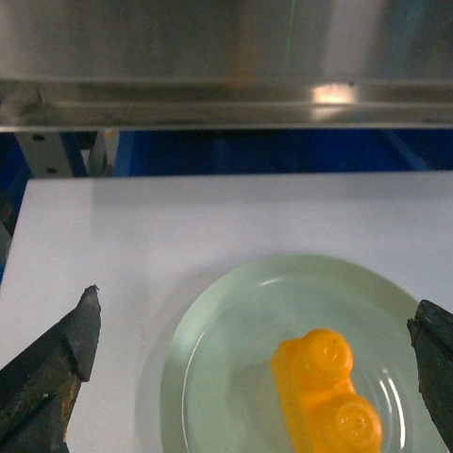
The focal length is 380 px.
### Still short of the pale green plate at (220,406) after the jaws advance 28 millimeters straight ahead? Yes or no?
Yes.

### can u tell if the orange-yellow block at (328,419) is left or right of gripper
Right, that's it.

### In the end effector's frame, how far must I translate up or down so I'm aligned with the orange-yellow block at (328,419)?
It's 8.6 centimeters down in the gripper's frame.

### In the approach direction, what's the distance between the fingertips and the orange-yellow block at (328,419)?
Around 2.7 centimeters to go.

